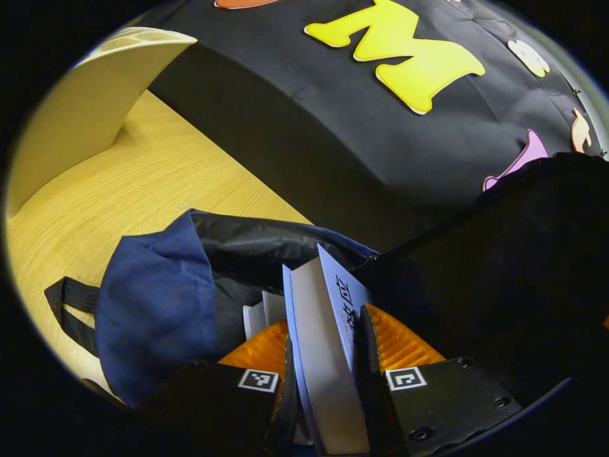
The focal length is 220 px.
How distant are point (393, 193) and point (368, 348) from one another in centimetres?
38.1

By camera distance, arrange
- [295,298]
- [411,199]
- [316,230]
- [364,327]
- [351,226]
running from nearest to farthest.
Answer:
1. [364,327]
2. [295,298]
3. [316,230]
4. [411,199]
5. [351,226]

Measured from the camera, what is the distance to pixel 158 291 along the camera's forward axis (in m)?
0.123

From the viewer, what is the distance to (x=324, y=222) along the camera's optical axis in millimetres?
489

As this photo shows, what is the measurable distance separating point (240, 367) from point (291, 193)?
41.2 centimetres

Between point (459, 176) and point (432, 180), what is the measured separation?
0.214 ft

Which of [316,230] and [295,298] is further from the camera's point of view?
[316,230]

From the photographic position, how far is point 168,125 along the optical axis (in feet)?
1.001

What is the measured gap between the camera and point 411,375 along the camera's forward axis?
0.184 feet

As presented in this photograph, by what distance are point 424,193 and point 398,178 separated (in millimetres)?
68

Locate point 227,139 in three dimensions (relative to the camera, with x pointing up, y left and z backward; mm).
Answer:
(209, 168, -395)

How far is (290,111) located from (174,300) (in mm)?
381

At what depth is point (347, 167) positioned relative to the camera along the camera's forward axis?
396mm

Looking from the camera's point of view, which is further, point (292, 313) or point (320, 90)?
point (320, 90)

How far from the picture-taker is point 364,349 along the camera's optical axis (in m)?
0.099

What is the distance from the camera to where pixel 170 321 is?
12.0 cm

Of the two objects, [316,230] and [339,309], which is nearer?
[339,309]

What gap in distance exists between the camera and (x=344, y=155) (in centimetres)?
38.2

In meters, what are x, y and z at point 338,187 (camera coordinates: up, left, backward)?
(0.097, -0.068, -0.425)

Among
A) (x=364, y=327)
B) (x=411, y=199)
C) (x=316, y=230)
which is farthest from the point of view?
(x=411, y=199)

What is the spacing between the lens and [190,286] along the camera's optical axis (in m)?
0.153

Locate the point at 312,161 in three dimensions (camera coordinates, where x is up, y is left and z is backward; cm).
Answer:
(15.0, -1.3, -40.2)

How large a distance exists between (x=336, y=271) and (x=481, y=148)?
0.455m
